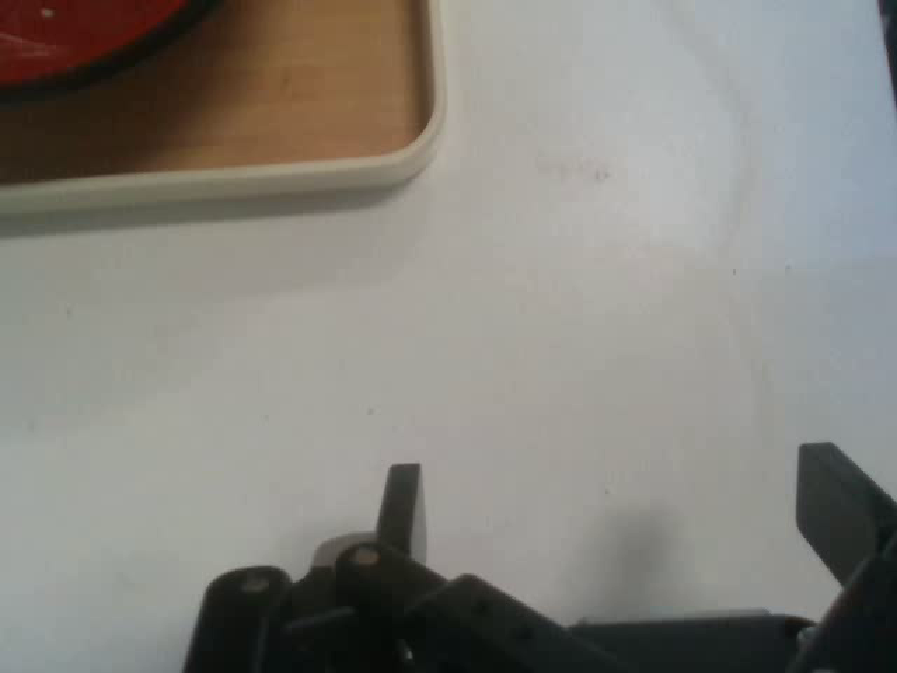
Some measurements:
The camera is 9.6 inches above the tabletop.
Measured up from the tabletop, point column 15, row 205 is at 0.6 inches.
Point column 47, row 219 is 0.0 inches above the tabletop.
